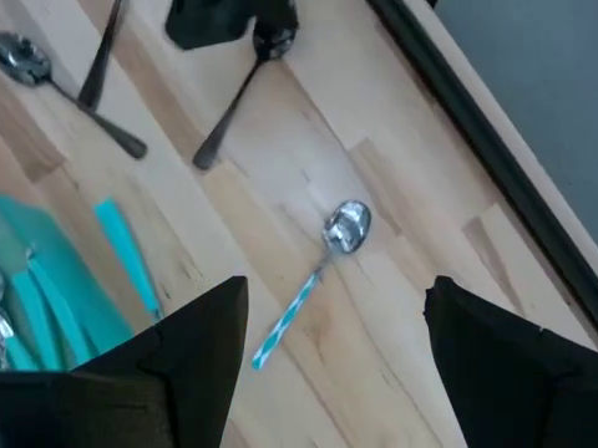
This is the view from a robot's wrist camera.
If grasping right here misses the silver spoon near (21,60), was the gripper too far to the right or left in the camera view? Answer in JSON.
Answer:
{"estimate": "right"}
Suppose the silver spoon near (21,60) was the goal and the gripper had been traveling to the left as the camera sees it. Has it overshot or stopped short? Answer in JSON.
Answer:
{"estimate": "stopped short"}
